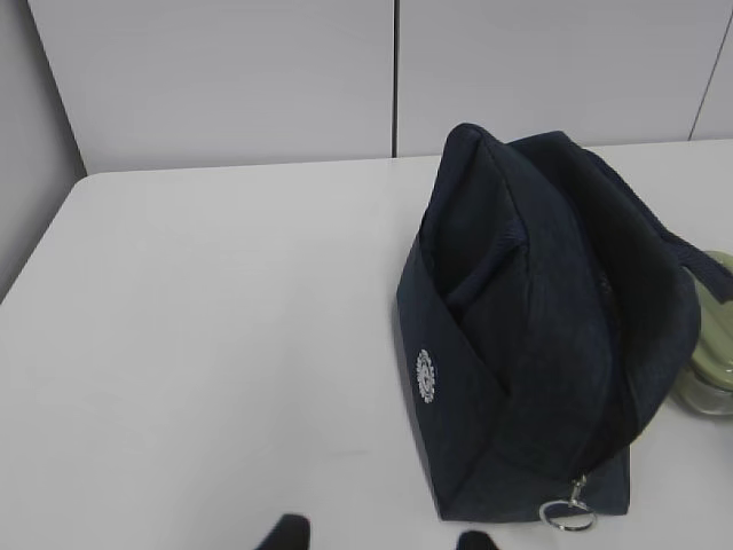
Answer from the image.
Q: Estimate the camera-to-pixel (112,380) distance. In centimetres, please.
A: Around 39.9 cm
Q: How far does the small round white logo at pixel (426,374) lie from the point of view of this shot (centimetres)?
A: Around 34.4 cm
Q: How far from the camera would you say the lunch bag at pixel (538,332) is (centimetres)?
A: Around 25.1 cm
